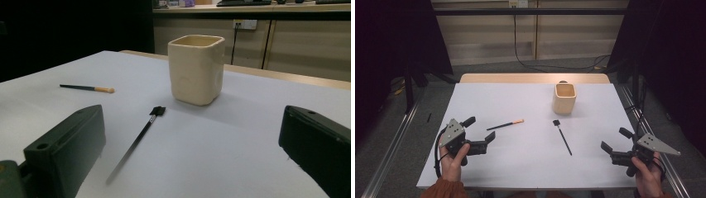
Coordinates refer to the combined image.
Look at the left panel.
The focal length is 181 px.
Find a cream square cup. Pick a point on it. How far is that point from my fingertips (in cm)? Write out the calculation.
Where the fingertips would meet: at (189, 108), depth ~ 11.2 cm
Cream square cup: at (196, 68), depth ~ 28.8 cm
Forward = object depth - fingertip depth = 28.8 - 11.2 = 17.6 cm
Right of the fingertips ~ 2.6 cm
Down from the fingertips ~ -5.4 cm
Total distance = sqrt(forward**2 + right**2 + down**2) = sqrt(17.6**2 + 2.6**2 + (-5.4)**2) = 18.6 cm
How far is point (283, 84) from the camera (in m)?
0.386
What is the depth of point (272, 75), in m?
0.474
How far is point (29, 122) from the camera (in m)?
0.321
